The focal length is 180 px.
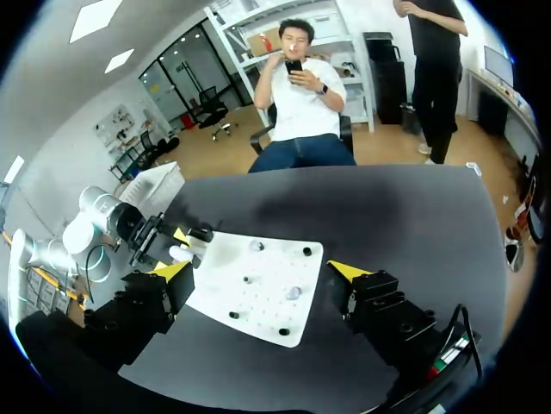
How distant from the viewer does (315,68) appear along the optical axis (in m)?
0.829

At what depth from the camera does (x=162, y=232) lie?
1.102 ft

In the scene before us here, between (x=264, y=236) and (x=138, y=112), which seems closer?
(x=264, y=236)

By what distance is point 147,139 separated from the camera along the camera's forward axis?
309.8cm

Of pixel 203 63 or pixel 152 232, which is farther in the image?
pixel 203 63

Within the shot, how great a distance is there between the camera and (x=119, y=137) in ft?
9.608

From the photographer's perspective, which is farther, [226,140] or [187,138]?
[187,138]

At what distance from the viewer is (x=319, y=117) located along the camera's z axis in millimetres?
897

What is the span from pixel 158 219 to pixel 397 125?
2197 millimetres

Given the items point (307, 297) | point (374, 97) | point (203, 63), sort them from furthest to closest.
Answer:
point (203, 63), point (374, 97), point (307, 297)

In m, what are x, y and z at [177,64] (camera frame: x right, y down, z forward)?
(-2.028, -3.162, 2.961)

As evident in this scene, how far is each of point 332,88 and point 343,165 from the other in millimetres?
509

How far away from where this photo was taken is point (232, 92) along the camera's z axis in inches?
137.87

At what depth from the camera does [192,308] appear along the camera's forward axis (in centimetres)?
26.8

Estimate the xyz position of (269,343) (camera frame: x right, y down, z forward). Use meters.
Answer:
(0.006, 0.193, 0.192)

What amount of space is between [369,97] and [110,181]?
4.642m

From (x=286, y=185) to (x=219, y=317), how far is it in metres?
0.287

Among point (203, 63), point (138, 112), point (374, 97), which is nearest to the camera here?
point (374, 97)

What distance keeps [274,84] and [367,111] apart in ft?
3.819

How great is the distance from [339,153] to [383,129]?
4.291 ft

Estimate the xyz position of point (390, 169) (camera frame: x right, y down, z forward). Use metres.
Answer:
(0.253, -0.064, 0.303)

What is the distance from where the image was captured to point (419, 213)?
222mm

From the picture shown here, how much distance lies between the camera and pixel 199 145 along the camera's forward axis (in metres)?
3.105
